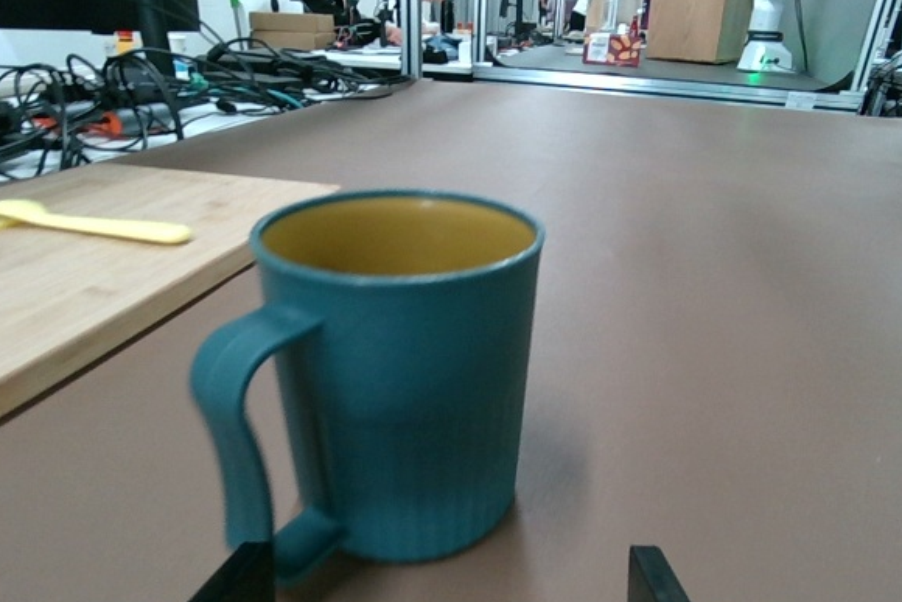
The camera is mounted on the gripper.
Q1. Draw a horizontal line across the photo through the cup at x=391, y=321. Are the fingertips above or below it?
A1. below

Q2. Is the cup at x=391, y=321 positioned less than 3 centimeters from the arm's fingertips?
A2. no

